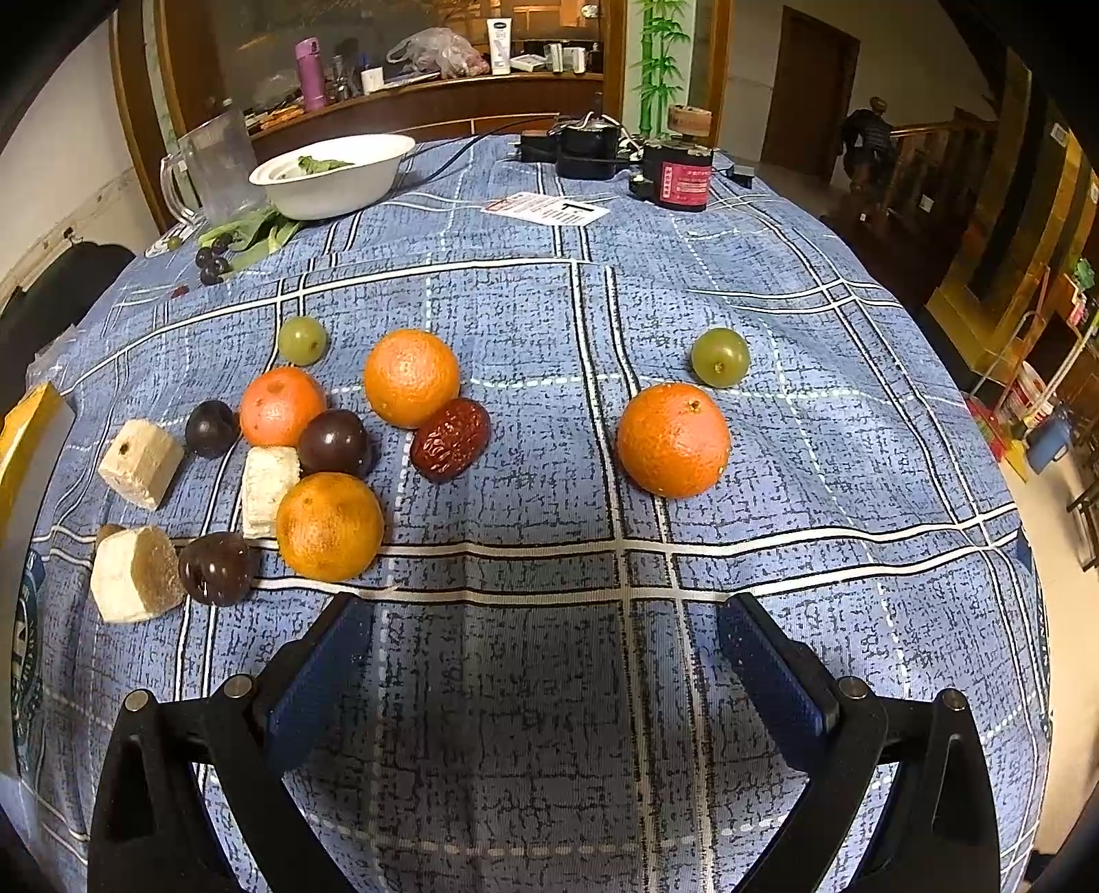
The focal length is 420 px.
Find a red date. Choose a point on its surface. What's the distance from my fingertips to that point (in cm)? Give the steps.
Where the fingertips would meet: at (546, 589), depth ≈ 12.9 cm
Red date: at (452, 439), depth ≈ 12.7 cm
Forward = object depth - fingertip depth = 12.7 - 12.9 = -0.2 cm
Right of the fingertips ≈ -2.9 cm
Down from the fingertips ≈ -4.7 cm
Straight-line distance = √(forward² + right² + down²) = √((-0.2)² + (-2.9)² + (-4.7)²) = 5.5 cm
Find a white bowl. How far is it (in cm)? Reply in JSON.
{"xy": [330, 175], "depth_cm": 22.9}
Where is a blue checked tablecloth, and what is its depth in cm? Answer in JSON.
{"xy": [790, 288], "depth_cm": 20.2}
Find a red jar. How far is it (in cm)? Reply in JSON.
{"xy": [681, 182], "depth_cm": 25.5}
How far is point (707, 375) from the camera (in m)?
0.154
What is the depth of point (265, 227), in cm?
27.4
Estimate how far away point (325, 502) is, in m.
0.102
